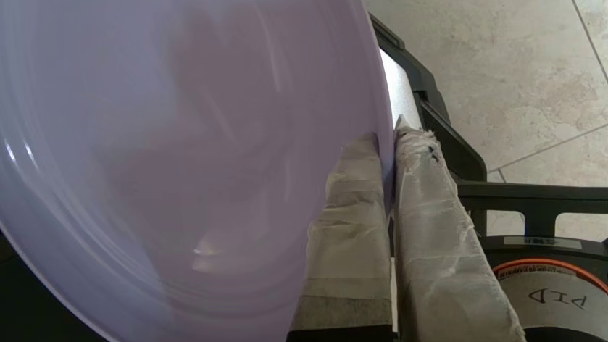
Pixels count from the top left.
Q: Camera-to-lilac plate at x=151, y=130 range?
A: 20.7 cm.
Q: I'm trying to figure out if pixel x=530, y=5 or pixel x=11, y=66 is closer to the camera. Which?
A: Pixel x=11, y=66.
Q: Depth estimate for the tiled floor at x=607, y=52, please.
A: 57.3 cm.
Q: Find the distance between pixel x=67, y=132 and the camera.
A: 20.8 cm.
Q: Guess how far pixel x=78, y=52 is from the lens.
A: 19.8 cm.
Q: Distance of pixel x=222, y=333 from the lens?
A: 19.6 cm.
